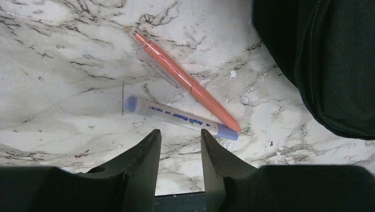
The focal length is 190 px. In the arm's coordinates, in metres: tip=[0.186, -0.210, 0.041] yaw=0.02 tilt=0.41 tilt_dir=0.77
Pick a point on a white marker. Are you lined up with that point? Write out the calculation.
White marker: pixel (176, 117)
Where the gripper would land: (173, 117)
Gap right in the image ~ 0.003 m
Gap up in the image ~ -0.002 m
Image right, in the arm's axes = (cos(yaw), sin(yaw)) = (cos(0.02), sin(0.02)) = (1.000, 0.020)
Image up, in the arm's axes = (-sin(yaw), cos(yaw)) = (-0.020, 1.000)
Move = gap right * image right + gap up * image up = 0.003 * (1.000, 0.020) + (-0.002) * (-0.020, 1.000) = (0.003, -0.002) m
Goal = tip + move = (0.186, -0.210) + (0.003, -0.002) = (0.189, -0.212) m
Distance to move = sqrt(0.003**2 + (-0.002)**2) = 0.004 m
Lined up (within 0.02 m)? 0.004 < 0.02, so yes
